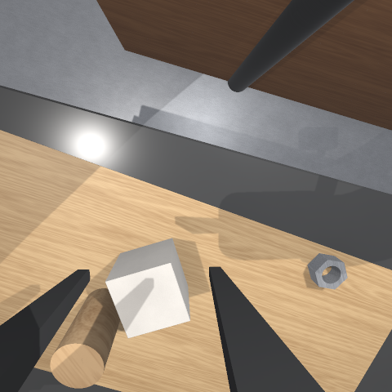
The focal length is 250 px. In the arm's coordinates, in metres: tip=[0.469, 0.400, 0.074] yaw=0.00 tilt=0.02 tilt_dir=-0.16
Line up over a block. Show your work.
Block: at (149, 288)
Going straight down, the gripper lands at: (162, 212)
Gap right in the image ~ -0.010 m
Gap up in the image ~ -0.053 m
Image right, in the arm's axes = (cos(yaw), sin(yaw)) = (cos(0.00), sin(0.00)) = (1.000, 0.000)
Image up, in the arm's axes = (-sin(yaw), cos(yaw)) = (0.000, 1.000)
Move = gap right * image right + gap up * image up = -0.010 * (1.000, 0.000) + (-0.053) * (0.000, 1.000) = (-0.010, -0.053) m
Goal = tip + move = (0.469, 0.400) + (-0.010, -0.053) = (0.459, 0.347) m
Distance to move = sqrt((-0.010)**2 + (-0.053)**2) = 0.054 m
Already lined up (within 0.02 m)? 0.054 >= 0.02, so no
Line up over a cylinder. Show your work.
Cylinder: at (86, 342)
Going straight down, the gripper lands at: (162, 212)
Gap right in the image ~ -0.062 m
Gap up in the image ~ -0.089 m
Image right, in the arm's axes = (cos(yaw), sin(yaw)) = (cos(0.00), sin(0.00)) = (1.000, 0.000)
Image up, in the arm's axes = (-sin(yaw), cos(yaw)) = (0.000, 1.000)
Move = gap right * image right + gap up * image up = -0.062 * (1.000, 0.000) + (-0.089) * (0.000, 1.000) = (-0.062, -0.089) m
Goal = tip + move = (0.469, 0.400) + (-0.062, -0.089) = (0.407, 0.311) m
Distance to move = sqrt((-0.062)**2 + (-0.089)**2) = 0.108 m
Already lined up (within 0.02 m)? 0.108 >= 0.02, so no
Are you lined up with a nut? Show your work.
Nut: at (331, 276)
Going straight down, the gripper lands at: (162, 212)
Gap right in the image ~ 0.186 m
Gap up in the image ~ -0.078 m
Image right, in the arm's axes = (cos(yaw), sin(yaw)) = (cos(0.00), sin(0.00)) = (1.000, 0.000)
Image up, in the arm's axes = (-sin(yaw), cos(yaw)) = (0.000, 1.000)
Move = gap right * image right + gap up * image up = 0.186 * (1.000, 0.000) + (-0.078) * (0.000, 1.000) = (0.186, -0.078) m
Goal = tip + move = (0.469, 0.400) + (0.186, -0.078) = (0.655, 0.322) m
Distance to move = sqrt(0.186**2 + (-0.078)**2) = 0.202 m
Lined up (within 0.02 m)? 0.202 >= 0.02, so no
